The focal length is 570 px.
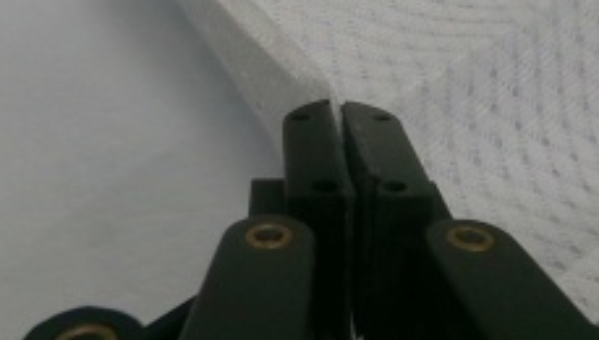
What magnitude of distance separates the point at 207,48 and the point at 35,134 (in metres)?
0.045

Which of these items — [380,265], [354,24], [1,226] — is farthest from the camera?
[354,24]

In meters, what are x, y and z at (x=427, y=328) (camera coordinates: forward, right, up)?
(0.078, 0.017, -0.022)

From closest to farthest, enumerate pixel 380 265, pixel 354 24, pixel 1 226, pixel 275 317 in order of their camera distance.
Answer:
1. pixel 275 317
2. pixel 380 265
3. pixel 1 226
4. pixel 354 24

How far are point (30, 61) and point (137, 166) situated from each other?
0.038m

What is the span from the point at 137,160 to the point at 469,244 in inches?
3.22

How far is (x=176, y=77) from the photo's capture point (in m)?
0.138

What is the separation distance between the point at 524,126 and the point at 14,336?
121 mm

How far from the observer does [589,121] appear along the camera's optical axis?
0.139 metres

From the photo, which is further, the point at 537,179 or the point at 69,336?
the point at 537,179

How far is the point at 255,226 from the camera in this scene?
0.076 meters

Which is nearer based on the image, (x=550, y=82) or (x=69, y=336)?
(x=69, y=336)

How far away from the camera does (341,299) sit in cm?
8.5

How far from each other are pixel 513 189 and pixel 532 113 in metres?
0.022

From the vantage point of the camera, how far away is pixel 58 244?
0.121 meters

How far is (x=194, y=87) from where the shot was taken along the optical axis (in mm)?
136

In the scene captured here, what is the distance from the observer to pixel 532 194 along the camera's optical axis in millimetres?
128

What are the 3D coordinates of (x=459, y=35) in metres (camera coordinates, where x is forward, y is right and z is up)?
(0.149, 0.042, 0.035)

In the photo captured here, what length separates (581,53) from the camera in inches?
5.79

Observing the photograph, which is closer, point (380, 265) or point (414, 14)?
point (380, 265)

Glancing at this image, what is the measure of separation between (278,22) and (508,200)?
0.074 m

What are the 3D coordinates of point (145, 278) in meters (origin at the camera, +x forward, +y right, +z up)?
(0.120, -0.033, -0.023)

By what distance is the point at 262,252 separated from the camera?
0.233ft
